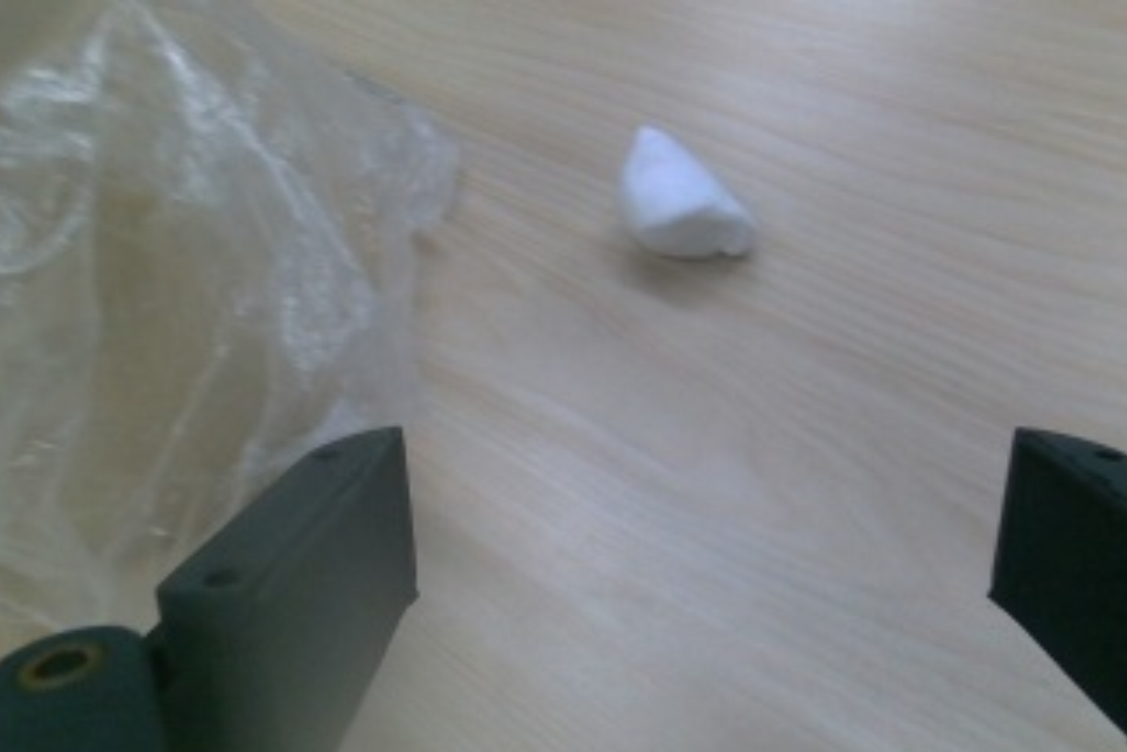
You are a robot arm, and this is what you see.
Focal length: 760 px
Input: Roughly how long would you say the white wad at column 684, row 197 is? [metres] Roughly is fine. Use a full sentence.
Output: In the real world, the longest dimension of the white wad at column 684, row 197 is about 0.04 m.
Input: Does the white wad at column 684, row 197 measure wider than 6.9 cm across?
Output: no
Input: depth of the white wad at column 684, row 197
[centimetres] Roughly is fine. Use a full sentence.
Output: From where the picture was taken, the white wad at column 684, row 197 is about 22 cm away.
